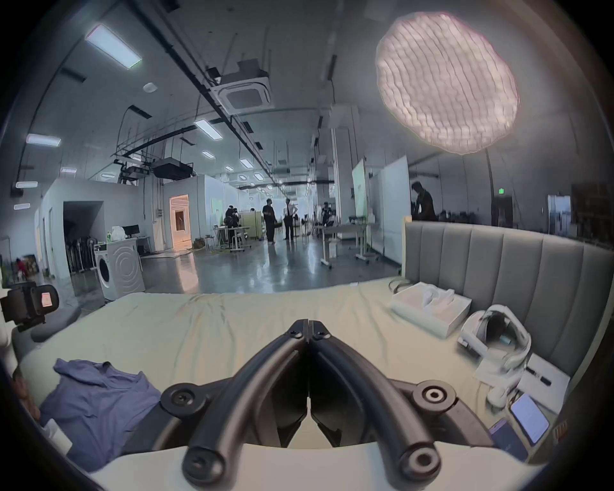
What distance separates point (443, 334) from the camera (metres)?
about 0.44 meters
Point (377, 275) to point (323, 188), how far (metres)?
about 4.55 meters
At what distance from the camera does point (441, 276) appear (metres)?
about 0.70 meters
in the picture how much farther away point (214, 216) is than point (377, 275)
(in metres)
about 3.96 meters
Is point (343, 130) more remote from the camera than point (323, 188)?
no
If you stretched a string from point (214, 216) straight to point (166, 146), how long would it be (metres)?
about 3.41 meters
